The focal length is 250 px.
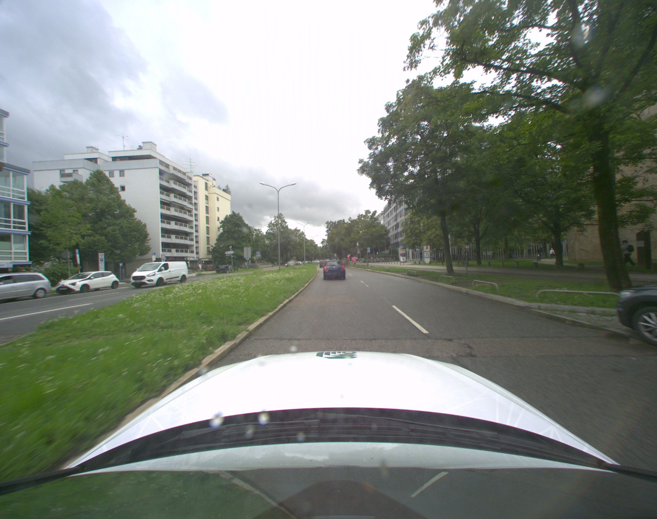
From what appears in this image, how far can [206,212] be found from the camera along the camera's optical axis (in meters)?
68.5

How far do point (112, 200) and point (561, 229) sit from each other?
57.1 metres

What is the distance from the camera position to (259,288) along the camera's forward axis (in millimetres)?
11258

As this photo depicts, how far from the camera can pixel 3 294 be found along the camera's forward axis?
13074 millimetres

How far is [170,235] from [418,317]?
56623 millimetres

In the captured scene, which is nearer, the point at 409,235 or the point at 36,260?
the point at 36,260

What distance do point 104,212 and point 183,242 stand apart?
1531 cm

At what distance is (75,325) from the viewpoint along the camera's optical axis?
222 inches

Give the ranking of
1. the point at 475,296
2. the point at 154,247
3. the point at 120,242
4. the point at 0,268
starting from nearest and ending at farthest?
the point at 475,296 < the point at 0,268 < the point at 120,242 < the point at 154,247

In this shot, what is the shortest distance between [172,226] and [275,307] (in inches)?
2104

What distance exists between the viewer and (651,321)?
13.3 ft

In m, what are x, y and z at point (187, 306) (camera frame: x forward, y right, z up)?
(7.16, -4.23, -1.38)

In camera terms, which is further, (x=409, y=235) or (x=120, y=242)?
(x=409, y=235)

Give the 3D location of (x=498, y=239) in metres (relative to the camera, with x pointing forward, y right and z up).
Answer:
(32.52, 21.86, 2.39)

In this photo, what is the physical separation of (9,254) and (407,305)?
33583 mm

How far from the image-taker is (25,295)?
14130mm

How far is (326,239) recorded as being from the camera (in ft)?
234

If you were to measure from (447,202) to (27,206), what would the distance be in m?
36.3

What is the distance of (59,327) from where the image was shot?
5.59 meters

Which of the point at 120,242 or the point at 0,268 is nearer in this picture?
the point at 0,268

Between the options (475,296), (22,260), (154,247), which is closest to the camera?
(475,296)

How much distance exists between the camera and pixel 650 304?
4220mm

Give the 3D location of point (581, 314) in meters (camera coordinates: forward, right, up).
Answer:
(6.02, 6.09, -1.38)
